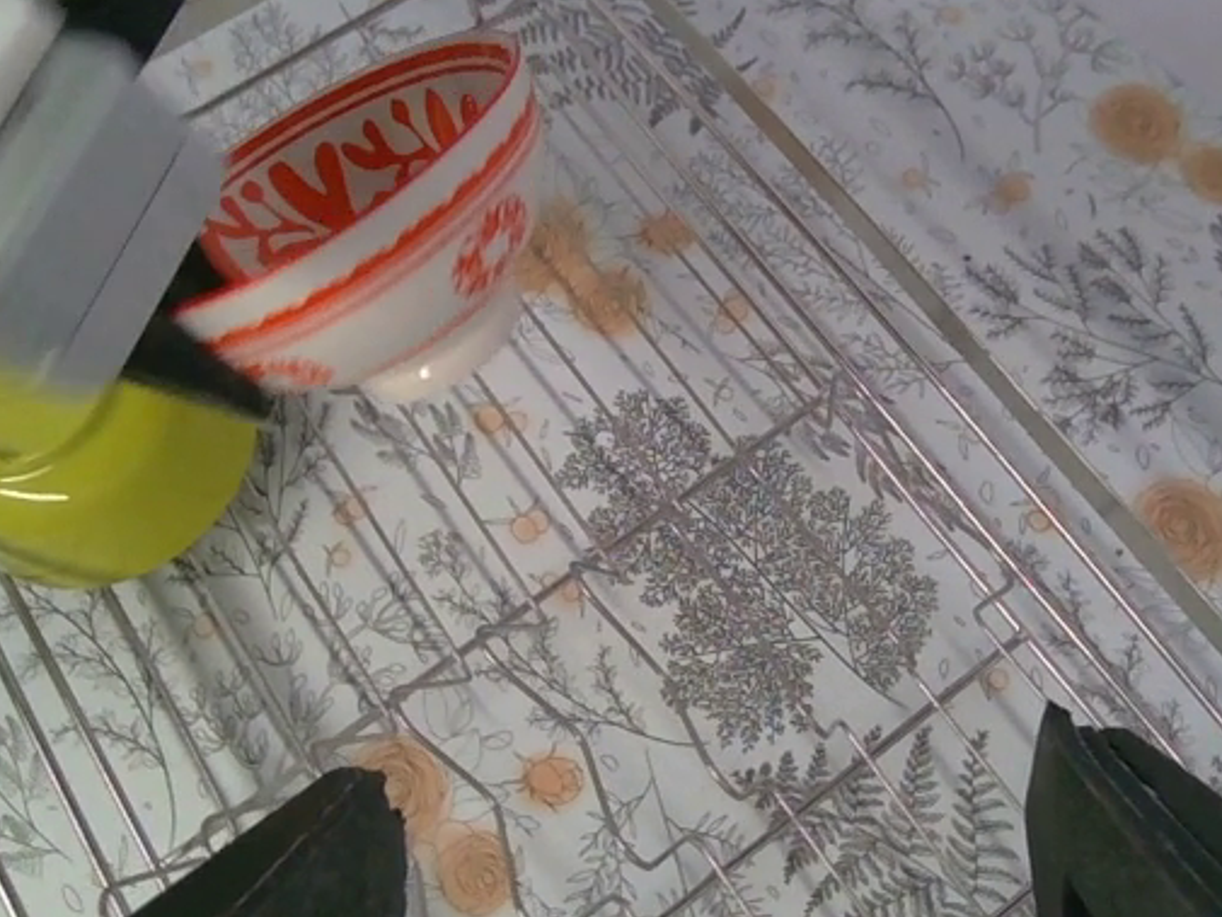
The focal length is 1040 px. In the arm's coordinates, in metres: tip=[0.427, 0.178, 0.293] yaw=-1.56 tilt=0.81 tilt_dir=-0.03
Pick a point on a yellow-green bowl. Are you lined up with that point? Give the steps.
Yellow-green bowl: pixel (83, 485)
Going straight down, the gripper lands at: (691, 839)
Offset right in the picture ≈ -0.193 m
Offset up in the picture ≈ 0.105 m
Picture right, in the arm's axes = (cos(yaw), sin(yaw)) = (cos(-1.56), sin(-1.56)) = (0.011, -1.000)
Picture up, in the arm's axes = (-sin(yaw), cos(yaw)) = (1.000, 0.011)
Move = offset right × picture right + offset up × picture up = -0.193 × (0.011, -1.000) + 0.105 × (1.000, 0.011) = (0.103, 0.194) m
New position = tip + move = (0.427, 0.178) + (0.103, 0.194) = (0.530, 0.372) m
Length of the move = √(0.103² + 0.194²) = 0.220 m
Lined up (within 0.02 m)? 0.220 ≥ 0.02, so no
